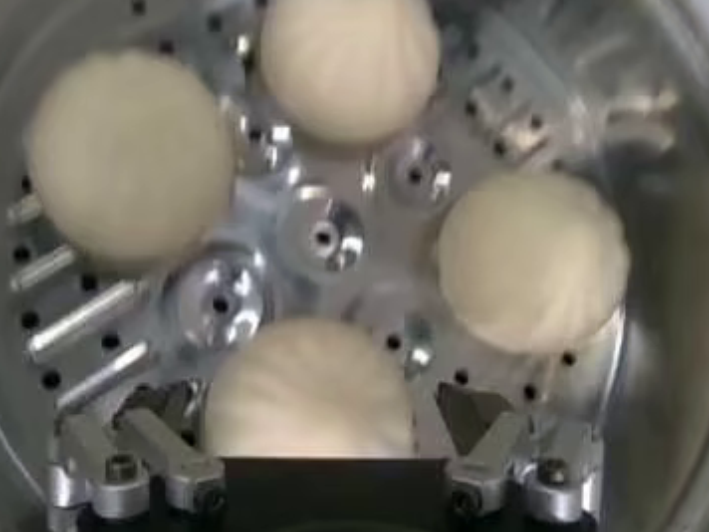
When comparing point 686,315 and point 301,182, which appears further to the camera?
point 301,182

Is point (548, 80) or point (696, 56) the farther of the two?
point (548, 80)

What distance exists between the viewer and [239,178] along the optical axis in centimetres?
26.5

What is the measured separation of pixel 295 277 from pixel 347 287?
0.022 meters

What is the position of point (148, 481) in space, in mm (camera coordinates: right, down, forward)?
(-48, 50, 149)

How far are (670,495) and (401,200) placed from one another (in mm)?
143

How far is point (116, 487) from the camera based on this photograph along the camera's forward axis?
13.6 centimetres

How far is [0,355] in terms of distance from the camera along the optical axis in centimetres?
21.5

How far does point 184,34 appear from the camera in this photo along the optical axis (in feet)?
0.880

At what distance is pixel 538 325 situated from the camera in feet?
0.843

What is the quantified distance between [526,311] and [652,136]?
0.088 meters

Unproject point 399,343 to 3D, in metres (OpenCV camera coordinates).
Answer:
(0.017, 0.032, 0.273)

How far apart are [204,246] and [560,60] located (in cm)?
18.0

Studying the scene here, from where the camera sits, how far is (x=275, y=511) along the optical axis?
0.476 feet

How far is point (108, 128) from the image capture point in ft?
0.670

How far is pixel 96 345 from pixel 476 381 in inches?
6.02

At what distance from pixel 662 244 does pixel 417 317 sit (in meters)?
0.098

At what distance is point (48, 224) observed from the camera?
9.22 inches

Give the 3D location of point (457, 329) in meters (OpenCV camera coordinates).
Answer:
(0.041, 0.026, 0.277)

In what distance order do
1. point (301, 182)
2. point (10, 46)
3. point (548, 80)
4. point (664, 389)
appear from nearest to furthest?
point (10, 46), point (664, 389), point (301, 182), point (548, 80)

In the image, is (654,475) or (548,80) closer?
(654,475)

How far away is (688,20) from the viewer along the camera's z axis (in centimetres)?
24.9

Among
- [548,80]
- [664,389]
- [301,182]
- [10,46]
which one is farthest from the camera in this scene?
[548,80]
